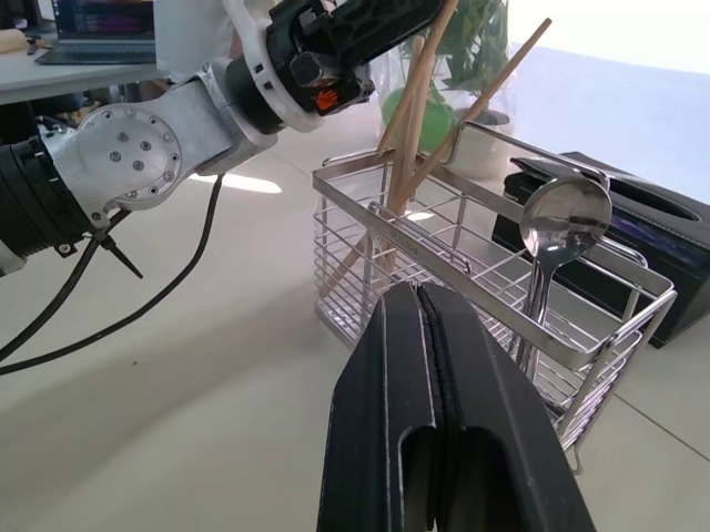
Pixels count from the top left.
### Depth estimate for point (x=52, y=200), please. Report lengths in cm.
22.3 centimetres

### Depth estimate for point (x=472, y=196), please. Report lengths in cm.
30.7 centimetres

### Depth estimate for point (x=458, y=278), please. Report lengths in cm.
21.8 centimetres

